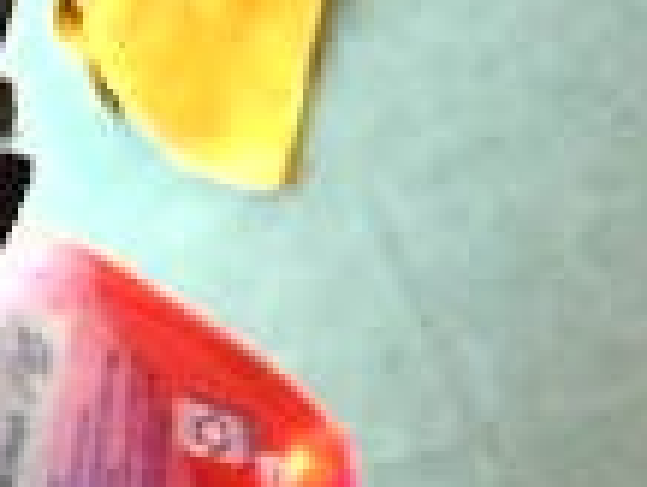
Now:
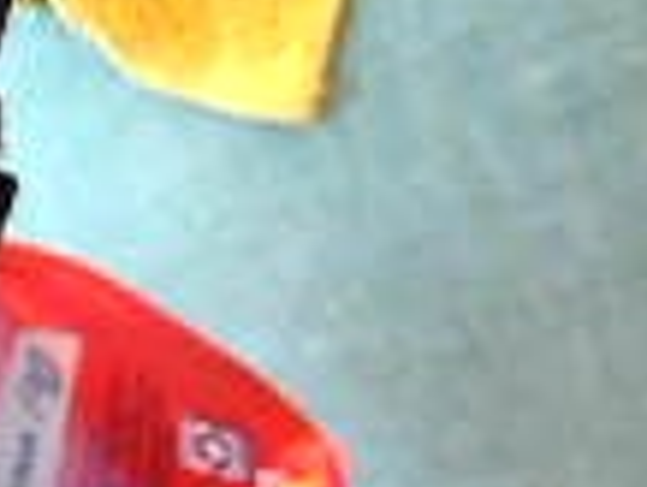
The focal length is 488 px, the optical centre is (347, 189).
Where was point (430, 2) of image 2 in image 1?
[360, 104]
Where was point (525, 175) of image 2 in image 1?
[426, 217]
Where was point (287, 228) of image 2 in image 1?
[269, 270]
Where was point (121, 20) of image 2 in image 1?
[166, 126]
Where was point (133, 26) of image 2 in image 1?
[173, 130]
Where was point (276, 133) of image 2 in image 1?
[260, 202]
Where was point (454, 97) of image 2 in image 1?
[375, 167]
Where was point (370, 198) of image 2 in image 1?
[323, 244]
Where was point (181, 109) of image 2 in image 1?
[202, 188]
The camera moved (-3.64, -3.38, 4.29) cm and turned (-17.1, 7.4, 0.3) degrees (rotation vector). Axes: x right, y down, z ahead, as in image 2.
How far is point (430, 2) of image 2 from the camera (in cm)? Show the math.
Match in image 1: (360, 104)
Lens distortion: too large to triangulate
Depth by eye ≈ 10.9 cm
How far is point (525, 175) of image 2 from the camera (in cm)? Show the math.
Match in image 1: (426, 217)
Lens distortion: too large to triangulate
Depth by eye ≈ 10.9 cm
